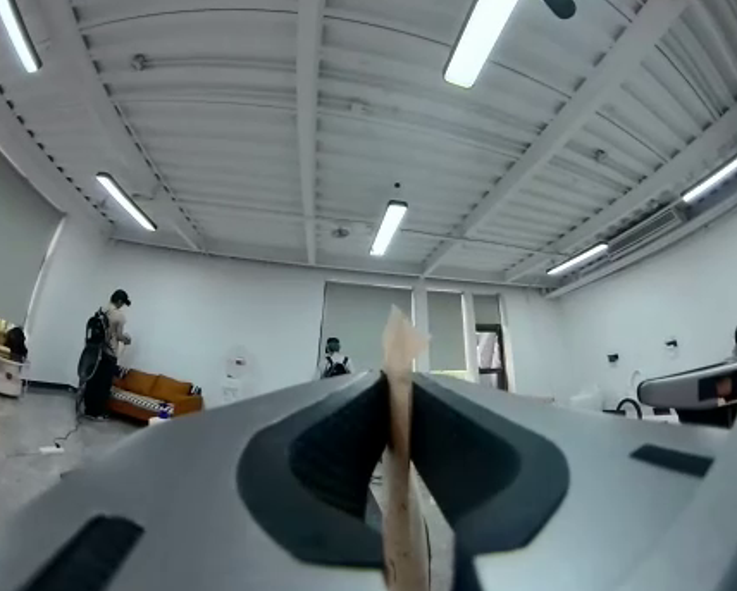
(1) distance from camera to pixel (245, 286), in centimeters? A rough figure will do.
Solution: Roughly 401 cm
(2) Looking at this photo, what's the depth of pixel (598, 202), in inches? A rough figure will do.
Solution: Roughly 94 in
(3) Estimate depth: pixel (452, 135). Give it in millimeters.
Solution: Roughly 1783 mm
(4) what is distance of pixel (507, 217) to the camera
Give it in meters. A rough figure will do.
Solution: Roughly 2.90 m
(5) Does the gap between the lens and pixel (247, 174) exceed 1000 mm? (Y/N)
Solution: Y
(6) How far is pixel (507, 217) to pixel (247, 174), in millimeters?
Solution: Roughly 3086 mm
